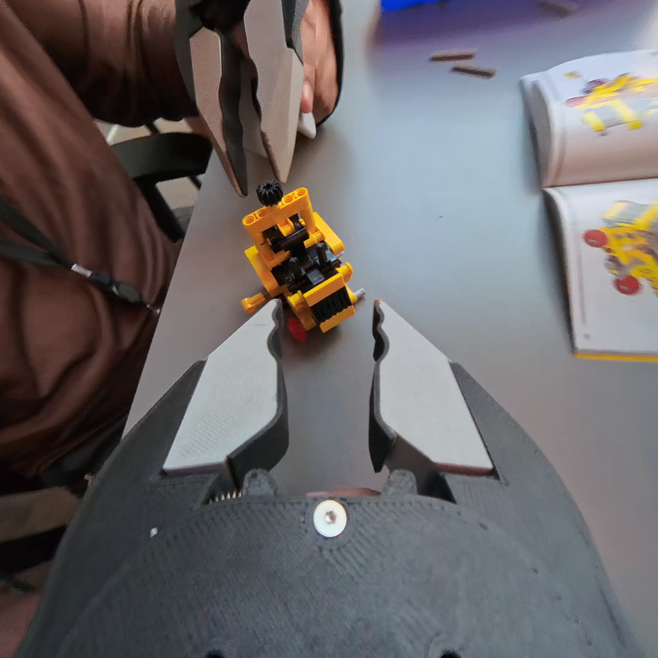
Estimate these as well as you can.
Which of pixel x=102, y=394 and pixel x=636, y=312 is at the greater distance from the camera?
pixel x=102, y=394
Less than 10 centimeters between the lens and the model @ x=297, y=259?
no
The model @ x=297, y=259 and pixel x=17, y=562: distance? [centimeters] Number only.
52.9
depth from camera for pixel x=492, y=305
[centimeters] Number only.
16.9
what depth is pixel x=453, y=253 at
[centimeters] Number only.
18.8
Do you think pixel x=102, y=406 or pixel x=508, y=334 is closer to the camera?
pixel x=508, y=334
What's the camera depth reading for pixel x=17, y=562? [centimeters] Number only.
34.1
